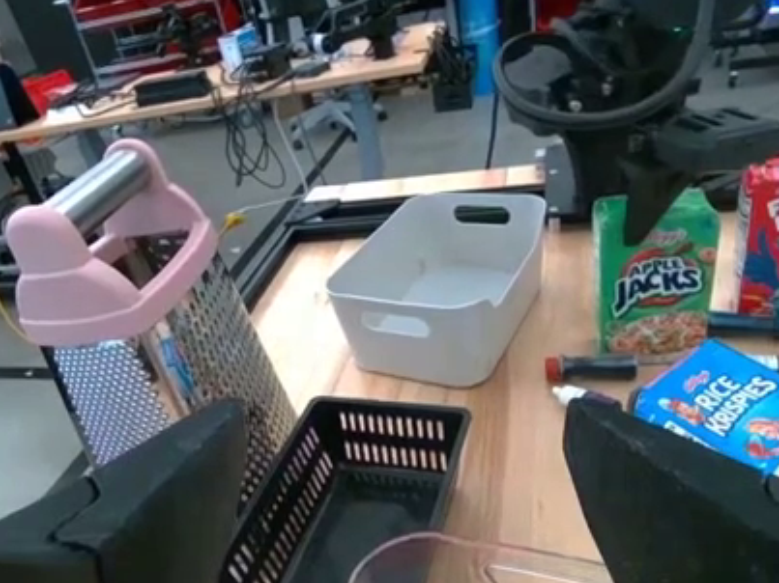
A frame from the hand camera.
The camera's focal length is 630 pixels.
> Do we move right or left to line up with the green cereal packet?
Right
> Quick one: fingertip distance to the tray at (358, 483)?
0.335m
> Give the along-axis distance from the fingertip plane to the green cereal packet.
0.324m
